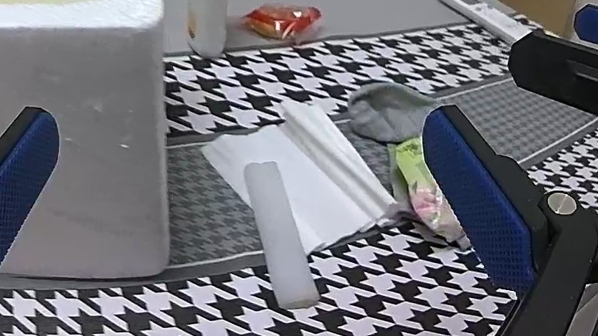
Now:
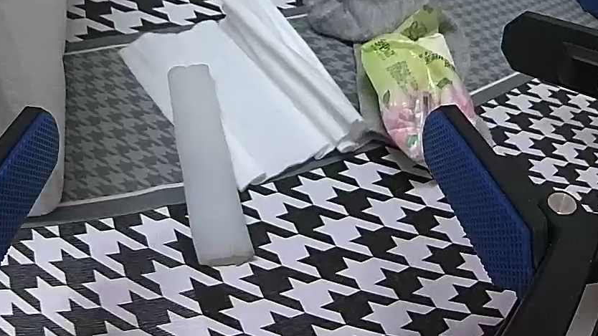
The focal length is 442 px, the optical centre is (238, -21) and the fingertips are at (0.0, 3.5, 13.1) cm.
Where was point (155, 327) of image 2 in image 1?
out of view
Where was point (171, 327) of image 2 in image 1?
out of view
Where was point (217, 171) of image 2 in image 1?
[288, 241]
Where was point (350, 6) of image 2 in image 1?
[386, 114]
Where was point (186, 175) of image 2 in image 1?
[265, 244]
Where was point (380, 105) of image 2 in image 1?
[409, 191]
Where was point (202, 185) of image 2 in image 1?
[278, 251]
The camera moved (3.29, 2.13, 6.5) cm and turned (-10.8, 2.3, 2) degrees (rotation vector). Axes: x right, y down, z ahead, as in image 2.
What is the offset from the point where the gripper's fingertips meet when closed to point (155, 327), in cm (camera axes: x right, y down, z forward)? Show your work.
In image 1: out of view, so can't triangulate
Estimated depth: about 12.0 cm
Right of the camera: about -2.9 cm
Down from the camera: about 12.5 cm
Offset = (right, down, depth) - fingertips = (-2.9, 12.5, 12.0) - (0.0, 3.5, 13.1) = (-2.9, 9.0, -1.1) cm
Between the fingers? no
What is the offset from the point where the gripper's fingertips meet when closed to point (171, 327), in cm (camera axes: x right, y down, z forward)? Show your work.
In image 1: out of view, so can't triangulate
Estimated depth: about 12.0 cm
Right of the camera: about -2.4 cm
Down from the camera: about 12.4 cm
Offset = (right, down, depth) - fingertips = (-2.4, 12.4, 12.0) - (0.0, 3.5, 13.1) = (-2.4, 8.9, -1.1) cm
Between the fingers? no
